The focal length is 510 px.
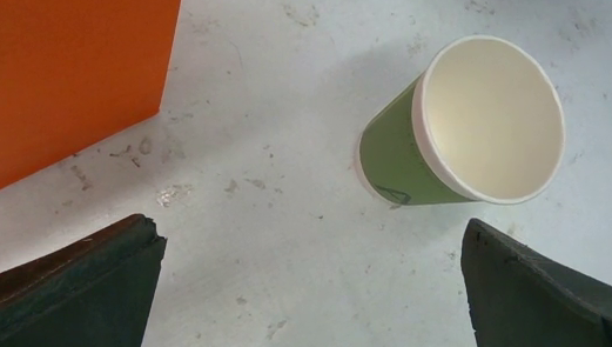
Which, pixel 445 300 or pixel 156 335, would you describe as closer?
pixel 156 335

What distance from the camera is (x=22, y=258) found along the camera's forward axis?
0.886 ft

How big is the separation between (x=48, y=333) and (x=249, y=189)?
8.85 inches

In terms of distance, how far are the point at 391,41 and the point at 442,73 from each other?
0.117 meters

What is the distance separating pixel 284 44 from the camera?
34.3 centimetres

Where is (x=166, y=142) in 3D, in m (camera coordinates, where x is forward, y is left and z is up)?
(0.305, 0.083, 0.018)

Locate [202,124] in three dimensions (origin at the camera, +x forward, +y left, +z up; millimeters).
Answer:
(315, 63, 30)

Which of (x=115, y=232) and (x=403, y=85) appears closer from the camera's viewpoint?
(x=115, y=232)

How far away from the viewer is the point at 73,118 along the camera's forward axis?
0.235m

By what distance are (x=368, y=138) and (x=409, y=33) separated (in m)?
0.106

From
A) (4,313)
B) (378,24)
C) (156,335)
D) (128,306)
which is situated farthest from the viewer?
(378,24)

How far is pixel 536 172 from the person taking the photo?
0.855ft

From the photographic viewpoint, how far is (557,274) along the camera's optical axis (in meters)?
0.096

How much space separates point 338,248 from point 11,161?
0.189m

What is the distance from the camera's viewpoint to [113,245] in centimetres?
11.9

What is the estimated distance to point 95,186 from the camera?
0.288m

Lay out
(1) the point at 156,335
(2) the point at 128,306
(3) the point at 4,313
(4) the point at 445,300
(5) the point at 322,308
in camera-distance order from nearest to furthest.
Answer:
1. (3) the point at 4,313
2. (2) the point at 128,306
3. (1) the point at 156,335
4. (5) the point at 322,308
5. (4) the point at 445,300

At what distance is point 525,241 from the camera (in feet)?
1.237

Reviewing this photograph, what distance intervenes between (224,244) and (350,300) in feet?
0.288

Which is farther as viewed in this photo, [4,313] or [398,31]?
[398,31]

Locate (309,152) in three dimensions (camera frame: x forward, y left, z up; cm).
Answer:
(33.4, -0.3, 1.4)

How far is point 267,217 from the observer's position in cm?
31.7

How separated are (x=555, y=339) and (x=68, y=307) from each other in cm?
8.9
